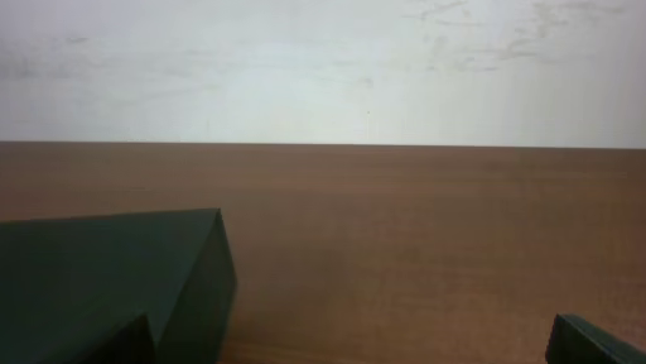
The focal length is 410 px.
(1) I want to know how far pixel (410, 230) is from the camera.
[A] 16.7 in
[B] 33.8 in
[C] 4.0 in
[D] 8.2 in
Solution: [A] 16.7 in
(2) I want to know how far pixel (533, 306) is from the camera.
[A] 55.8 in
[B] 5.9 in
[C] 26.4 in
[D] 12.5 in
Solution: [D] 12.5 in
(3) I want to know how far pixel (481, 39) is from the camera.
[A] 20.8 in
[B] 13.4 in
[C] 50.6 in
[D] 32.5 in
Solution: [A] 20.8 in
(4) I want to know how far pixel (548, 153) is from the camera.
[A] 14.7 in
[B] 9.9 in
[C] 21.8 in
[D] 32.3 in
Solution: [C] 21.8 in
(5) I want to know how far pixel (634, 168) is from the camera.
[A] 19.4 in
[B] 9.2 in
[C] 13.3 in
[D] 6.3 in
Solution: [A] 19.4 in
(6) I want to know how far pixel (237, 60) is from the camera.
[A] 42.1 in
[B] 72.9 in
[C] 14.0 in
[D] 24.3 in
Solution: [D] 24.3 in
(7) Please determine how far apart pixel (237, 60) and pixel (481, 39) are.
[A] 9.2 in
[B] 20.4 in
[C] 6.1 in
[D] 13.7 in
Solution: [D] 13.7 in
(8) Checking: how far is pixel (298, 4) from my camera right now?
[A] 22.1 in
[B] 55.9 in
[C] 35.2 in
[D] 13.9 in
Solution: [A] 22.1 in
